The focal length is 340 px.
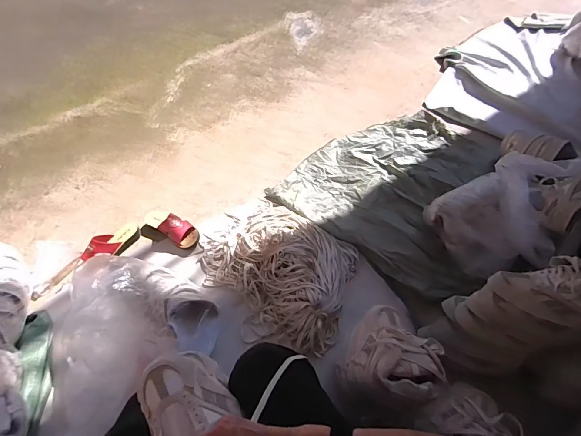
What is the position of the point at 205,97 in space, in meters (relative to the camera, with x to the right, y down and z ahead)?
(-0.430, -0.610, 1.726)

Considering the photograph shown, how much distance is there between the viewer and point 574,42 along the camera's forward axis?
1.76 m

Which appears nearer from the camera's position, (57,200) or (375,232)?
(375,232)

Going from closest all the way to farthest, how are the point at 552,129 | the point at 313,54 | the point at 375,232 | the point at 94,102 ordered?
1. the point at 375,232
2. the point at 552,129
3. the point at 94,102
4. the point at 313,54

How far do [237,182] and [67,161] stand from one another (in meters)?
0.77

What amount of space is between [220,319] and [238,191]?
1.626 feet

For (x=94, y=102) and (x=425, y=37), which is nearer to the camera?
(x=94, y=102)

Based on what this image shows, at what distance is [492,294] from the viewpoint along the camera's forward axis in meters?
0.75

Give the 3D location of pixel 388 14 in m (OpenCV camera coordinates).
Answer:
(0.637, -1.329, 2.228)

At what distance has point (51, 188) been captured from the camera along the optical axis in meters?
1.37

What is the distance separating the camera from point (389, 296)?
1.03 m

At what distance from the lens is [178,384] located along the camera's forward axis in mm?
500

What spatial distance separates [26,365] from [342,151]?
121.9 centimetres

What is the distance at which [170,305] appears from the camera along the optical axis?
2.873 feet

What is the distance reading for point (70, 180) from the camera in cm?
138.9

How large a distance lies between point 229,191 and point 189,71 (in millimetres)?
992

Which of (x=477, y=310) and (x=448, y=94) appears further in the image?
(x=448, y=94)

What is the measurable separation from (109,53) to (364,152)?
5.712 ft

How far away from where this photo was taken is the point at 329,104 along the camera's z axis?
162.4 centimetres

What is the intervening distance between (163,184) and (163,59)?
3.560 feet

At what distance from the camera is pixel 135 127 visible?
160.7 cm

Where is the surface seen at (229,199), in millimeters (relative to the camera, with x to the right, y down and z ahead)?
(-227, -71, 1275)

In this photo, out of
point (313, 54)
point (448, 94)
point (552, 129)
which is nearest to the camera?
point (552, 129)
